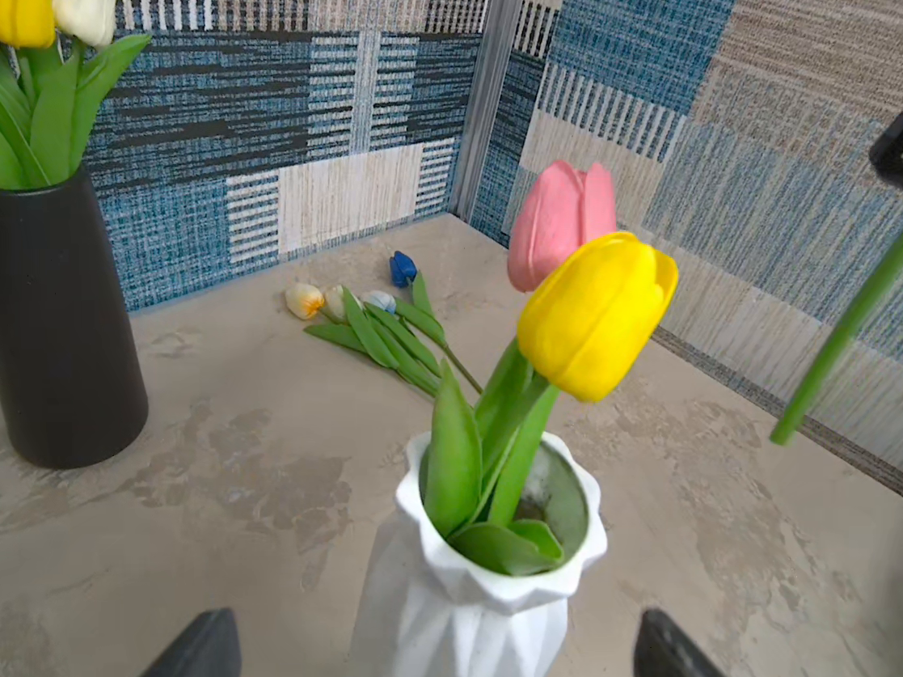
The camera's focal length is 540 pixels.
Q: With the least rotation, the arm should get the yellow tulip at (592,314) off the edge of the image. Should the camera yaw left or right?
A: Left
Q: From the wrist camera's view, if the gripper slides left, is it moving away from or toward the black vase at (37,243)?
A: Toward
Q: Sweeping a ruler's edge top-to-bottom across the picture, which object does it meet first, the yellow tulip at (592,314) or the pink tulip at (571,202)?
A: The pink tulip
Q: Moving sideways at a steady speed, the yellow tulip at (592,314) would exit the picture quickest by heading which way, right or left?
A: Right
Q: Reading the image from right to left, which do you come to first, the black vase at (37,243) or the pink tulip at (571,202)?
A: The pink tulip
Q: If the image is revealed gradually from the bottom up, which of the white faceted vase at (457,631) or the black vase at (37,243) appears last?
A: The black vase
